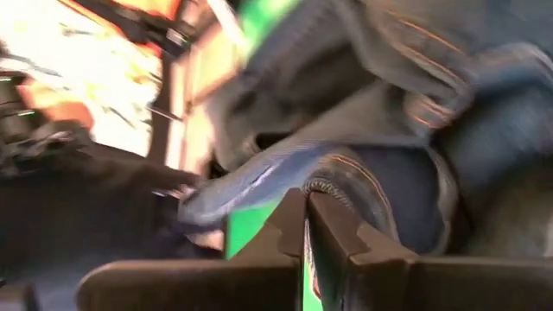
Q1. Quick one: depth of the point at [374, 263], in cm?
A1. 4.9 cm

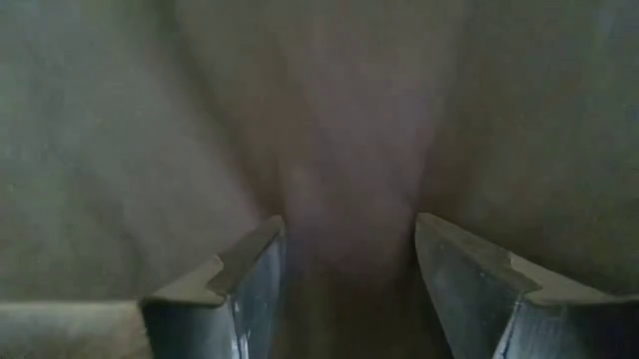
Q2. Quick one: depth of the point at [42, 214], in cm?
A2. 12.5 cm

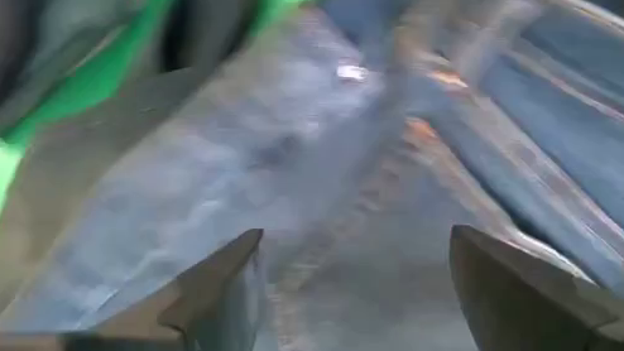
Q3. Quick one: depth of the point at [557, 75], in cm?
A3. 21.8 cm

